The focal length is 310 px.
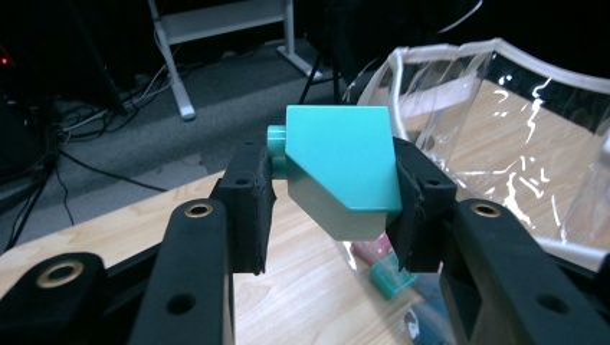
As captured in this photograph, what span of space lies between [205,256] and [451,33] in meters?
1.404

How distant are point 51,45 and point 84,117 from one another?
395mm

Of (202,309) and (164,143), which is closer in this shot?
(202,309)

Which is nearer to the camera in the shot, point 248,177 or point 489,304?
point 489,304

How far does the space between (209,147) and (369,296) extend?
1289 mm

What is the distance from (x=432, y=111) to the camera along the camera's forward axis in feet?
1.080

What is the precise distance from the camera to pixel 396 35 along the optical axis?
1066mm

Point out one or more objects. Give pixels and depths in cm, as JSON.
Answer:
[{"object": "teal block", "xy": [344, 167], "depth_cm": 9.9}]

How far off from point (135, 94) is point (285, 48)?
37.66 inches

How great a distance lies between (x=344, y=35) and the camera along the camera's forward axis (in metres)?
1.009

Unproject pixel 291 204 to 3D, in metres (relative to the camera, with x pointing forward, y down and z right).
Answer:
(0.391, 0.040, -0.017)

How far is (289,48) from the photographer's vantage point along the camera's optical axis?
200.7 centimetres

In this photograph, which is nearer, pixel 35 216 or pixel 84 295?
pixel 84 295

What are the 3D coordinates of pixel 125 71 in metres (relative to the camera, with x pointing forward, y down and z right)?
(1.768, -0.580, -1.021)

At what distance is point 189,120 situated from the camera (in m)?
1.616

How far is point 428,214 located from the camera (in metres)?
0.082

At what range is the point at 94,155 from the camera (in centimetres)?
142.5

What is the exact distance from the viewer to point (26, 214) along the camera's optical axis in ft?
3.885
